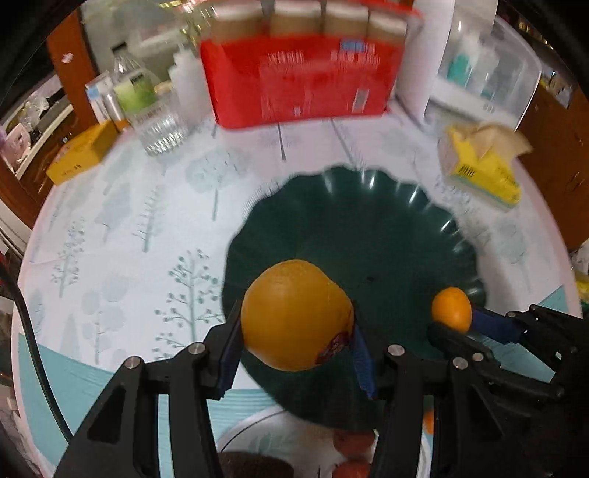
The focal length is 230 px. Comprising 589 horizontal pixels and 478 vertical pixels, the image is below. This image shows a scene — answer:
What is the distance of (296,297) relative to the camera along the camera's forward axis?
89mm

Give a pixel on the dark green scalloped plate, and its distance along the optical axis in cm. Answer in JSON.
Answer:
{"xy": [387, 239], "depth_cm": 20.6}

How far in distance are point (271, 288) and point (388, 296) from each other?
130 millimetres

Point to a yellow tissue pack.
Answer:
[486,169]

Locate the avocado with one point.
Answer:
[250, 465]

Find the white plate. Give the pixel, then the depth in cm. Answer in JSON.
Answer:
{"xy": [250, 430], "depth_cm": 13.6}

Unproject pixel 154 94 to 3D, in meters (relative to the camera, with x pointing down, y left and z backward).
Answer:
(-0.287, 0.258, -0.286)

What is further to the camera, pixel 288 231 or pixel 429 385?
pixel 288 231

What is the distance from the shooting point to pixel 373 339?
0.084 meters

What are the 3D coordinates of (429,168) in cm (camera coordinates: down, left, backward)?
(-11.6, -19.6, -26.9)

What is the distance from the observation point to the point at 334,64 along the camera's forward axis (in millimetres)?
217

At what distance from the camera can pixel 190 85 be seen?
0.268 meters

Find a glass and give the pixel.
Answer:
(160,129)

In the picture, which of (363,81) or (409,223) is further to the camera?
(363,81)

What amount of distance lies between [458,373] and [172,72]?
18.09 inches

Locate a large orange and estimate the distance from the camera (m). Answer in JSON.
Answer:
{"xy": [296, 314], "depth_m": 0.086}

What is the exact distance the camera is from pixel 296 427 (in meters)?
0.138

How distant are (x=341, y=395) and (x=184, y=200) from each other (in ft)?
0.823

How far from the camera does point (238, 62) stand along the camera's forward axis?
18.8 centimetres

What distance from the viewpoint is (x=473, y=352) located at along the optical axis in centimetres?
9.0

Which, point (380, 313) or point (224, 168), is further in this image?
point (224, 168)

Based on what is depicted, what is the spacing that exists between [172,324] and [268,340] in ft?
0.446

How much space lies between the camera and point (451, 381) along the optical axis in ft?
0.176
